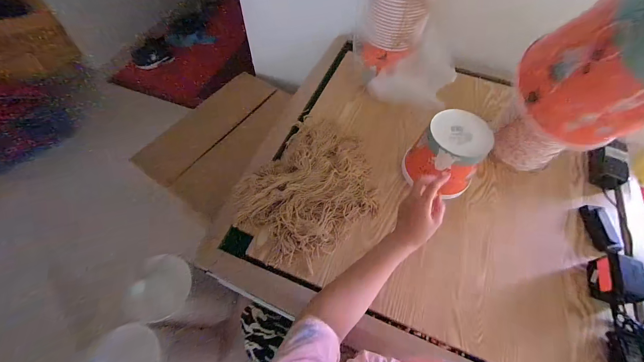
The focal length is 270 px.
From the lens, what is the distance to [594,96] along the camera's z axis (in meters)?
0.28

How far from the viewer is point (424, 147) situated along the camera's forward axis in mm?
600

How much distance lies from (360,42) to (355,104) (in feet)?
0.60

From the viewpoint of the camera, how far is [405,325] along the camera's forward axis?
0.53m

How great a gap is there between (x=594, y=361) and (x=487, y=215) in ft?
1.00

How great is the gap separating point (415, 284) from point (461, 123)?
1.154 feet

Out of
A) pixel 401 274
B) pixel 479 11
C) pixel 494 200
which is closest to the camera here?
pixel 401 274

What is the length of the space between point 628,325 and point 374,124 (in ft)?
2.14

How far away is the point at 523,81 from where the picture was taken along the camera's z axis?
0.35 metres

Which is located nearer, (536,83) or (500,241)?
(536,83)

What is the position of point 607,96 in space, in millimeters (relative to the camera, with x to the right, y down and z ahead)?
(287, -85, 275)

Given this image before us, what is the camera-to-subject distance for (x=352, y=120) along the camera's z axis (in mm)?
771

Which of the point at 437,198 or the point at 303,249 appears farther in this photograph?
the point at 303,249

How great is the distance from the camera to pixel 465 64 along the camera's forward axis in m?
0.81

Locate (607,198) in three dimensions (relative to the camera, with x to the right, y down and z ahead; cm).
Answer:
(67.4, 4.2, 64.5)

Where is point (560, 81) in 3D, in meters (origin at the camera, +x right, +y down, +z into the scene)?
(0.262, -0.109, 0.301)

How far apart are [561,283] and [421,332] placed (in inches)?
12.64

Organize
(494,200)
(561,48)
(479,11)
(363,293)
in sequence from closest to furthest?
(561,48)
(363,293)
(494,200)
(479,11)

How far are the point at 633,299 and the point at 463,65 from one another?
661 millimetres

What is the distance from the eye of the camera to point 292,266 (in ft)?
1.87

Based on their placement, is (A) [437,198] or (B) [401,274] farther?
(B) [401,274]

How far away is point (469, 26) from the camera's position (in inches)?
30.26

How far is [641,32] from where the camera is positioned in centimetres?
23.4
